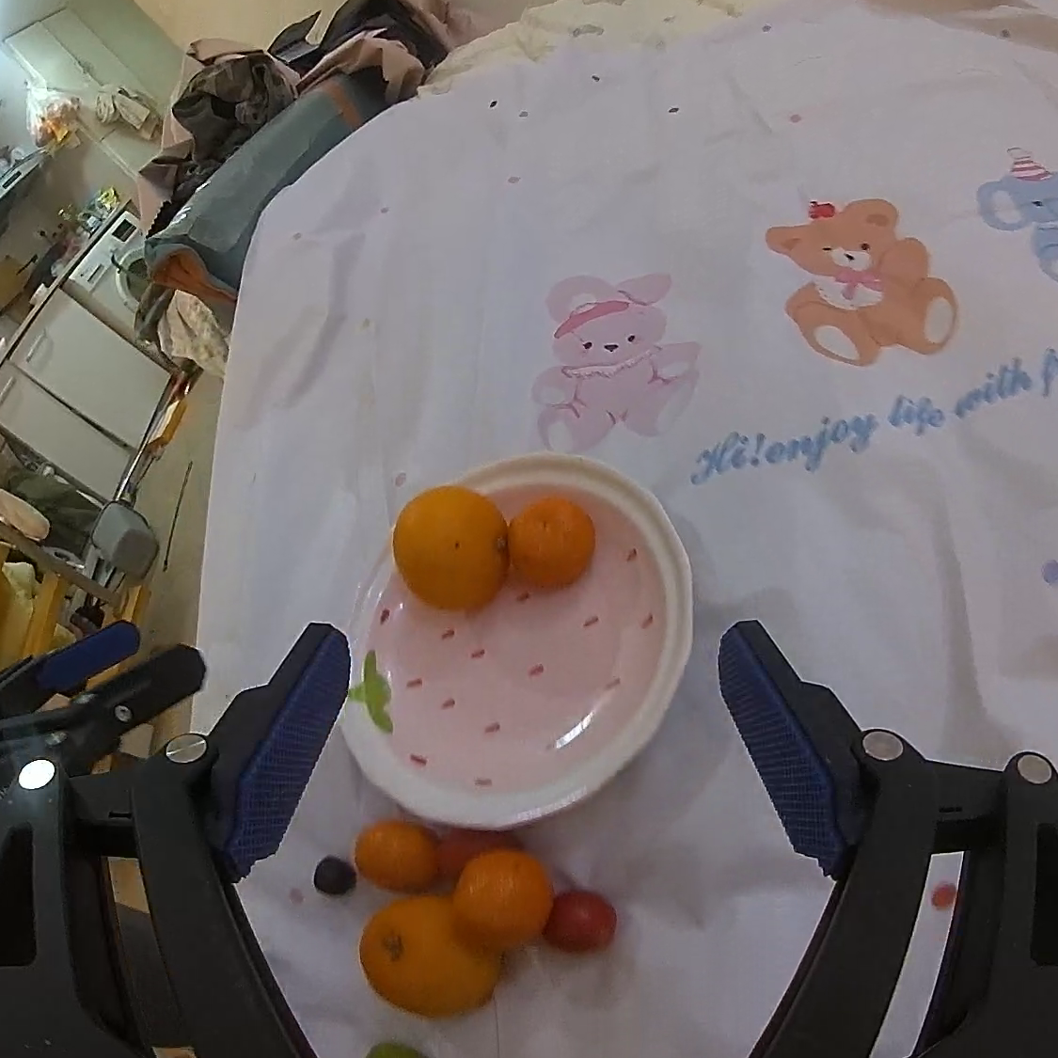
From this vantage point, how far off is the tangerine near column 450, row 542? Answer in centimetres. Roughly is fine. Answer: 28 centimetres
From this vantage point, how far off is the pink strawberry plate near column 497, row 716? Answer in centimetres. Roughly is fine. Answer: 27 centimetres
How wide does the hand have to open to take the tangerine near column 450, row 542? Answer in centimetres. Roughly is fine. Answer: 6 centimetres
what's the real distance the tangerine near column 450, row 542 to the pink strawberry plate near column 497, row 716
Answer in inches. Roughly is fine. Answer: 4 inches
